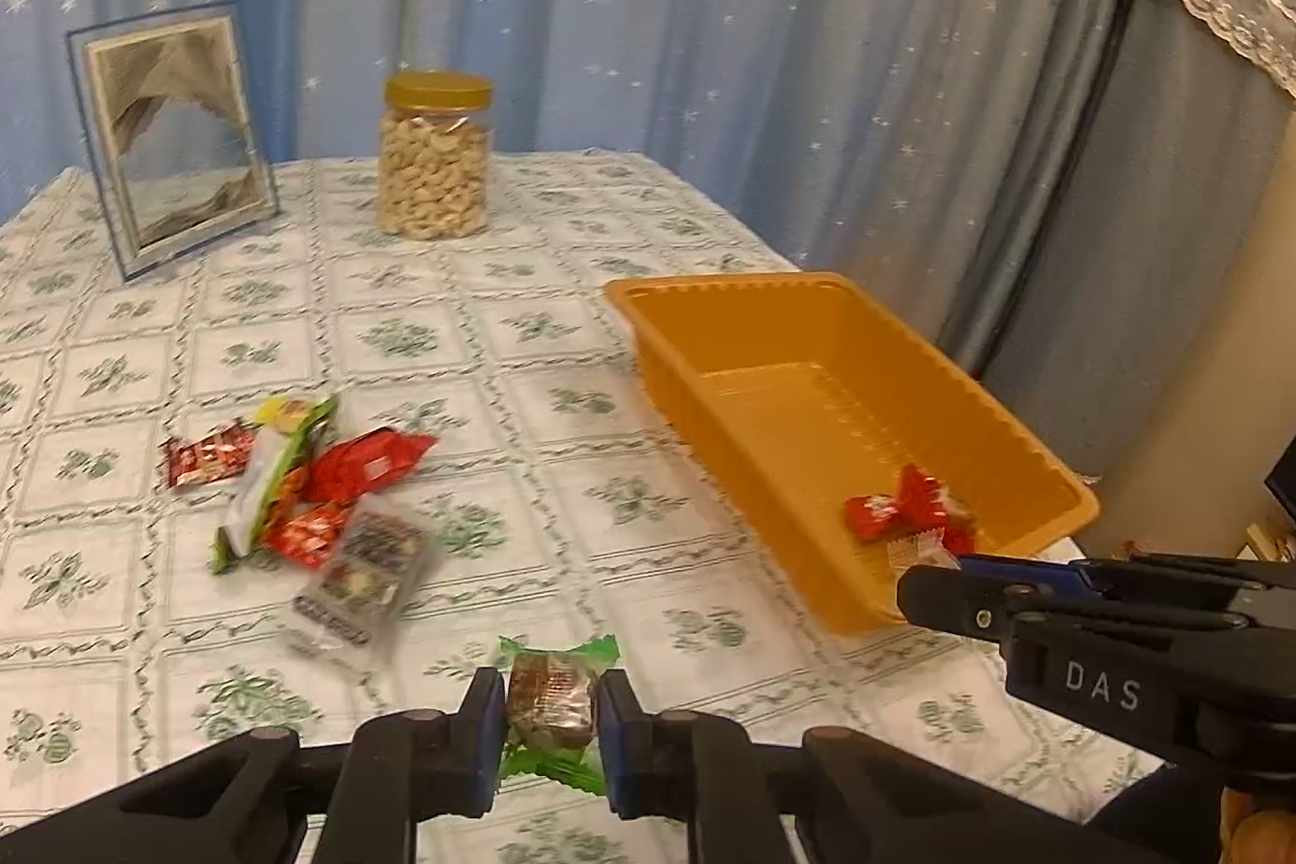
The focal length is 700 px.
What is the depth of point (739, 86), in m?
0.880
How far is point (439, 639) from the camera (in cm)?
29.1
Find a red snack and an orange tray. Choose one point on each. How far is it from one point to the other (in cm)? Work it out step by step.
Red snack: pixel (351, 469), depth ≈ 32.2 cm
Orange tray: pixel (793, 385), depth ≈ 46.7 cm
Offset in the image plane ≈ 27.4 cm
Depth offset = 46.7 - 32.2 = 14.5 cm
Distance = √(offset in the image plane² + depth offset²) = √(27.4² + 14.5²) = 31.0 cm
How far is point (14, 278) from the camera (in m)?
0.464
